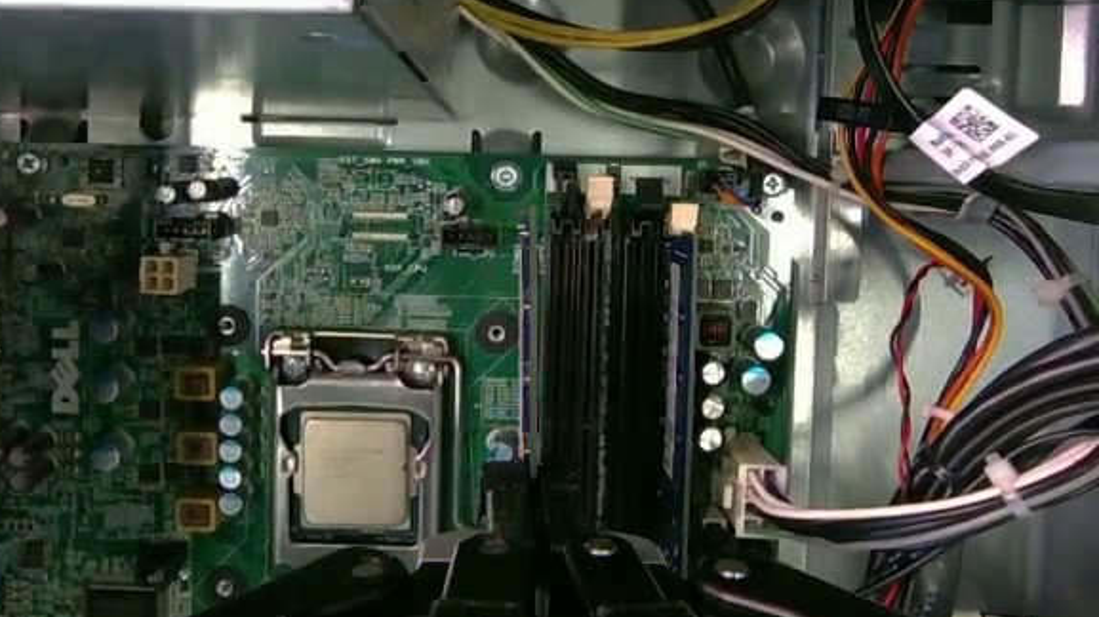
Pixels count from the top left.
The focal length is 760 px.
[request] Looking at this photo, what's the depth of the square processor socket?
[reply] The range from the camera to the square processor socket is 20 centimetres.
[request] How wide does the square processor socket measure?
[reply] The square processor socket has a width of 3 centimetres.
